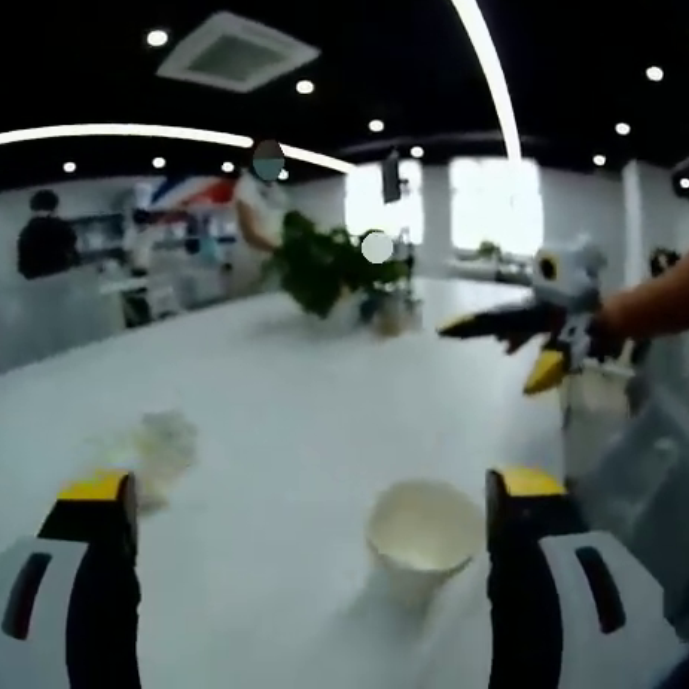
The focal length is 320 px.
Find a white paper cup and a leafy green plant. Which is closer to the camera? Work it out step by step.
White paper cup: pixel (424, 529), depth ≈ 16.8 cm
Leafy green plant: pixel (322, 265), depth ≈ 72.7 cm
Comparison: 16.8 < 72.7
Closer to the camera: white paper cup
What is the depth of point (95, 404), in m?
0.501
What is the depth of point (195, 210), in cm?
504.7
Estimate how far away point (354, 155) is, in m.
5.310
